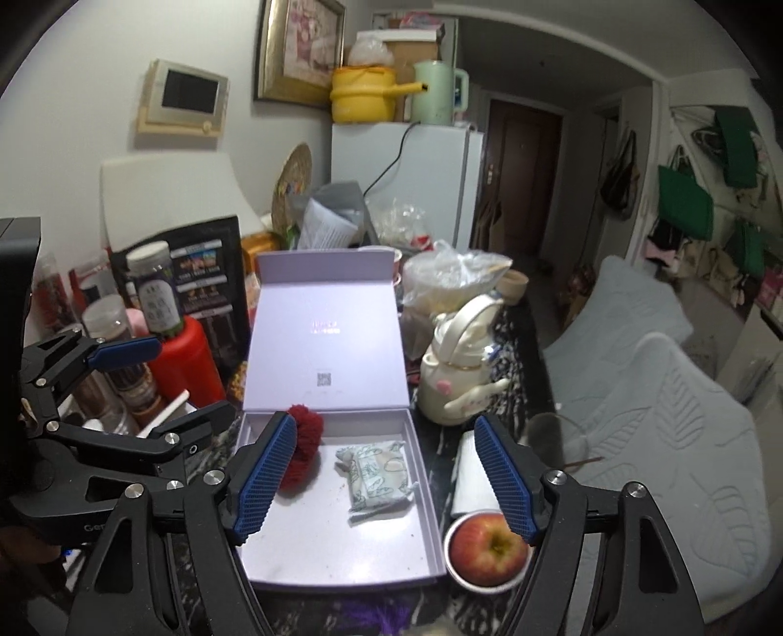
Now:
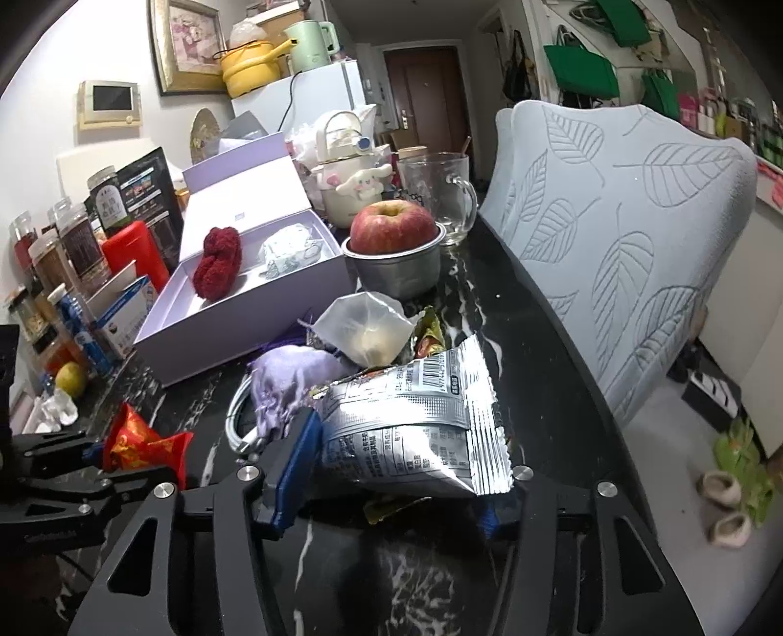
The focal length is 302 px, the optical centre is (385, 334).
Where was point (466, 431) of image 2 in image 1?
out of view
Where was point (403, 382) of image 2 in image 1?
out of view
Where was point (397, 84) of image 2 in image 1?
[494, 136]
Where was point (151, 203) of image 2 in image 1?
[212, 290]
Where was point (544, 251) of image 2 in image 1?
hidden
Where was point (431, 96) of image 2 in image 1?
[523, 160]
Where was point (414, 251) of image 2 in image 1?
[502, 587]
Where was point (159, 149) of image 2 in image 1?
[233, 219]
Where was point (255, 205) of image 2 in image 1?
[345, 367]
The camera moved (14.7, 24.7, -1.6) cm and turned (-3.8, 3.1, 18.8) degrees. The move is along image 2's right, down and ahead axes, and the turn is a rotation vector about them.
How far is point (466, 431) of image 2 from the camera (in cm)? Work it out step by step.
Same point in image 1: out of view, so can't triangulate
Depth by eye ≈ 9.0 cm
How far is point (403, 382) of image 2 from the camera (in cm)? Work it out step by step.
Same point in image 1: out of view, so can't triangulate
Depth by eye ≈ 10.7 cm
